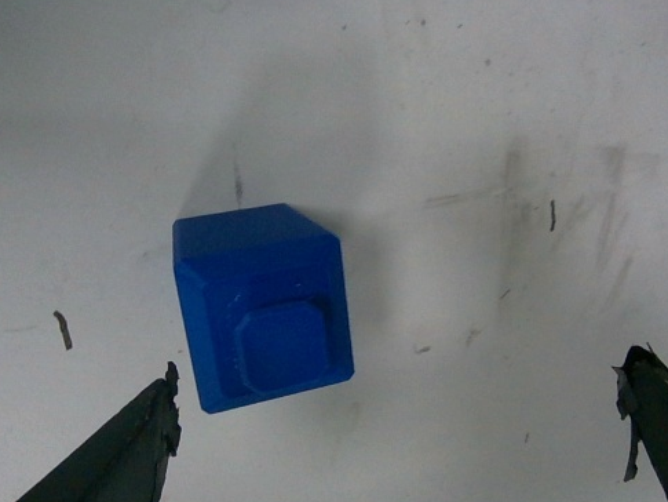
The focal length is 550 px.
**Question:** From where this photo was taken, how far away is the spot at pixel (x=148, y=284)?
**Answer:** 20.4 cm

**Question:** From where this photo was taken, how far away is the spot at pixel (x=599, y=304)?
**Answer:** 27.4 cm

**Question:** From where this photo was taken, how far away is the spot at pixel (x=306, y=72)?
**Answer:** 20.8 cm

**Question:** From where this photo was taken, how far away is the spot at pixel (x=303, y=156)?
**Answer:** 21.4 cm

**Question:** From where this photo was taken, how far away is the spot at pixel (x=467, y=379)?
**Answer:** 25.8 cm

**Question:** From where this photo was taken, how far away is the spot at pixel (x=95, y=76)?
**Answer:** 18.6 cm

